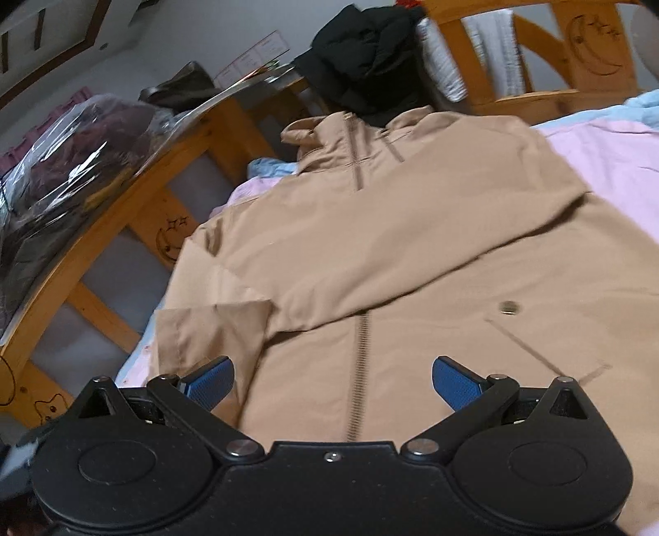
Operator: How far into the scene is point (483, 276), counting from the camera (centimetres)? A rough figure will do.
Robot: 24 cm
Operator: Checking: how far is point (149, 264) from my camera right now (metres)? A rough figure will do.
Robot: 0.55 m
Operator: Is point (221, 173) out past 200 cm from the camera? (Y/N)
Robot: N
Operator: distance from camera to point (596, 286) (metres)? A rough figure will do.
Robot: 0.17 m
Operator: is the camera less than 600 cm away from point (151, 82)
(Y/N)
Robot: Y
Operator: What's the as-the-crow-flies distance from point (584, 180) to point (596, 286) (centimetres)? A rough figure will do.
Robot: 14 cm
